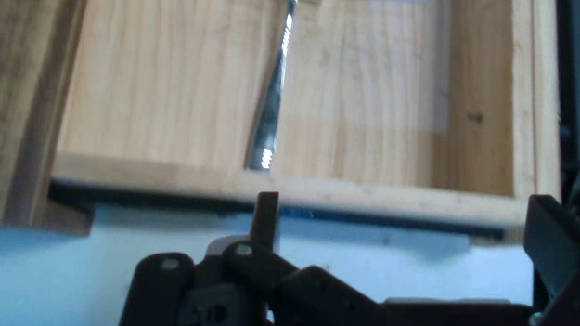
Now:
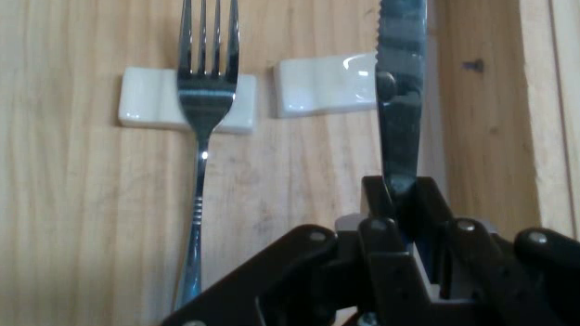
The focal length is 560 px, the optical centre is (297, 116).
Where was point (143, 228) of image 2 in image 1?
[243, 53]
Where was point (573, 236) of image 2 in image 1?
[532, 50]
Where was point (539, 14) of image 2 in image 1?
out of view
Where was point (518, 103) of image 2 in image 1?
out of view
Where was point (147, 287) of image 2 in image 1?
[243, 89]
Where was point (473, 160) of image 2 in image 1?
[471, 32]
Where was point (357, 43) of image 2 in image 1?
out of view
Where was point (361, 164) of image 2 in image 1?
[392, 34]
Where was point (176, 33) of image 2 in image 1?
out of view
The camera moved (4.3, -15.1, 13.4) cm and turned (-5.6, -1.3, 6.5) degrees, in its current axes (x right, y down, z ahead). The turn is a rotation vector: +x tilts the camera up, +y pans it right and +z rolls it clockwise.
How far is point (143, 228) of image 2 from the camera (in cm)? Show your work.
In image 1: (243, 53)
Lens distortion: small
Without the rotation = (243, 53) rotated by (5.6, 1.3, -6.5) degrees = (245, 3)
Parallax in y = 3 − 228 = -225 px
Pixels from centre = 3 − 116 = -113 px
Depth = (focal length × move down − pixels from centre × move ahead) / parallax = (560 × (-15.1) − (-113) × 13.4) / (-225) = (-8456 − (-1514.2)) / (-225) = -6941.8 / (-225) = 30.9 cm
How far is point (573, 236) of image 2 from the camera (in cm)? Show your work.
In image 1: (532, 50)
Lens distortion: small
Without the rotation = (532, 50) rotated by (5.6, 1.3, -6.5) degrees = (539, -35)
Parallax in y = -35 − 236 = -271 px
Pixels from centre = -35 − 116 = -151 px
Depth = (focal length × move down − pixels from centre × move ahead) / parallax = (560 × (-15.1) − (-151) × 13.4) / (-271) = (-8456 − (-2023.4)) / (-271) = -6432.6 / (-271) = 23.7 cm
